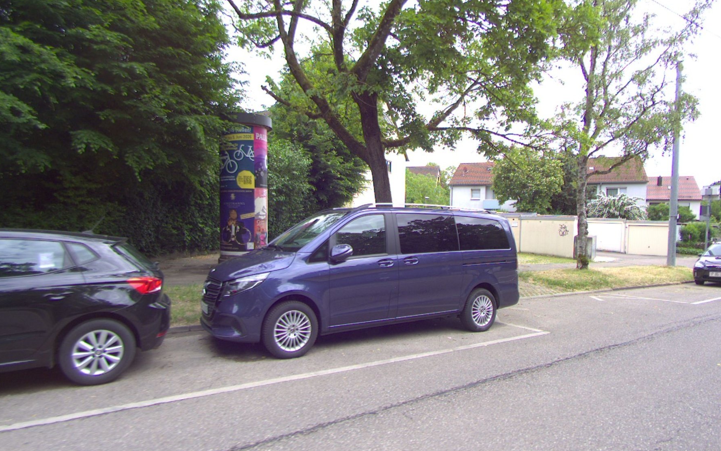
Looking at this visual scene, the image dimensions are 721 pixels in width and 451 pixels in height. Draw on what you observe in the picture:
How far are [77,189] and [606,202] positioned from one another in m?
39.7

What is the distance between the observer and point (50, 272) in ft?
12.3

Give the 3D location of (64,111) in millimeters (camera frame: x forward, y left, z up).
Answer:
(8352, 6188, 2281)

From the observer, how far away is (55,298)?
12.0 feet

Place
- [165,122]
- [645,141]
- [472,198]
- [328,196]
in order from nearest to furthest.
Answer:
1. [165,122]
2. [645,141]
3. [328,196]
4. [472,198]

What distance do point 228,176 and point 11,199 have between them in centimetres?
471

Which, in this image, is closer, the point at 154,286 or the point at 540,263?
the point at 154,286

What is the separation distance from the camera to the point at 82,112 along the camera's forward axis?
377 inches

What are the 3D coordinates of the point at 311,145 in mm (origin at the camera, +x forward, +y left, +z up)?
(21688, 2621, 4169)

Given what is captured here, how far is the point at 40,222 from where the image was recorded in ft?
29.3

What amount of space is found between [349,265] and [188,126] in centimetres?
590

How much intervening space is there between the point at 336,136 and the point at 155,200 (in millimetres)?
6155

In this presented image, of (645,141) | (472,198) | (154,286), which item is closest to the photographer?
(154,286)

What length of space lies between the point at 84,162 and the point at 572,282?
535 inches

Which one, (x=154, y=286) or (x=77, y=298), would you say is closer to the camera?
(x=77, y=298)

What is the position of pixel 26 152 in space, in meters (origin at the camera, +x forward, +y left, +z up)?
(7.81, 6.55, 1.38)

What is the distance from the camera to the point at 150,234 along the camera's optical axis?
11801mm

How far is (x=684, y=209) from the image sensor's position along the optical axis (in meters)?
53.8

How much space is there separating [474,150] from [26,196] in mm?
11571

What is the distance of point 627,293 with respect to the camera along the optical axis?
36.3 ft

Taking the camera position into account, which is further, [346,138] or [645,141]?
[645,141]

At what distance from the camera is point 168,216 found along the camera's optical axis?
12.4m

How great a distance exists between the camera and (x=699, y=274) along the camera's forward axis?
14.4m
